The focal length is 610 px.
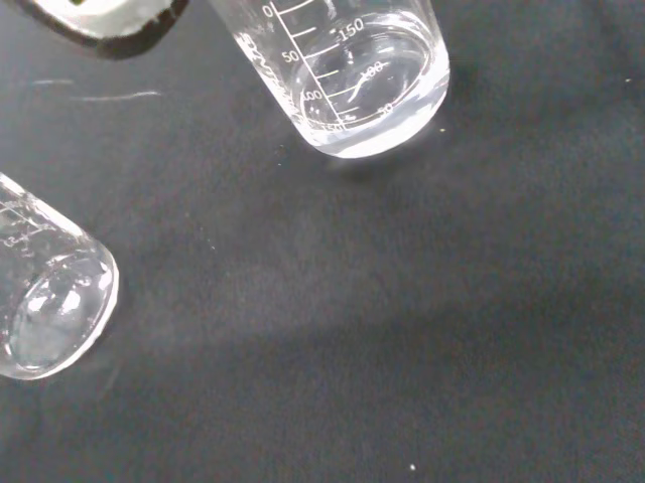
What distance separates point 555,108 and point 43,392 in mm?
216

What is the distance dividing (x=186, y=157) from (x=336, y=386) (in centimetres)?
14.1

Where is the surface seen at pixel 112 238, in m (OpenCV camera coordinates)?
(-0.094, -0.002, 0.273)

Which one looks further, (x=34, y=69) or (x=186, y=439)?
(x=34, y=69)

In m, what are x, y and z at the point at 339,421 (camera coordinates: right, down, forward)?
(0.004, 0.053, 0.182)

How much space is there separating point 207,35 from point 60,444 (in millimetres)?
214

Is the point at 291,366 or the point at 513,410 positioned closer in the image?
the point at 513,410

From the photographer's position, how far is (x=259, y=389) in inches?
7.87

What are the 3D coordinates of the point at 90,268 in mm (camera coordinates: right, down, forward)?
(-95, 10, 250)

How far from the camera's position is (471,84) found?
9.14 inches

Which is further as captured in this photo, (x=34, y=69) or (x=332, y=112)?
(x=34, y=69)

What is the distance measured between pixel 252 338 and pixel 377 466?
6.4 cm

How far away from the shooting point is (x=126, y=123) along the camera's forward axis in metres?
0.317

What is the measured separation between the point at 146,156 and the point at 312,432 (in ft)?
0.553

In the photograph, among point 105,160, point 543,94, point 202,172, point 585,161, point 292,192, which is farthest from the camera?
point 105,160

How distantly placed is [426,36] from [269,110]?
0.081 m

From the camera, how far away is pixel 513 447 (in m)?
0.159

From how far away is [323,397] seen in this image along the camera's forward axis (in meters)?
0.189

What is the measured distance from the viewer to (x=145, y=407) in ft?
0.708

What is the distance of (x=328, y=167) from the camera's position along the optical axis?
24.0cm

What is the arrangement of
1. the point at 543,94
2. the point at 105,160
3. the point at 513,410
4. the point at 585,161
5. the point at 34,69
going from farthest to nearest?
the point at 34,69
the point at 105,160
the point at 543,94
the point at 585,161
the point at 513,410

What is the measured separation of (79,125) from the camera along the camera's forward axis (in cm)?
33.6

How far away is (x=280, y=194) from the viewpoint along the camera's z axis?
243mm
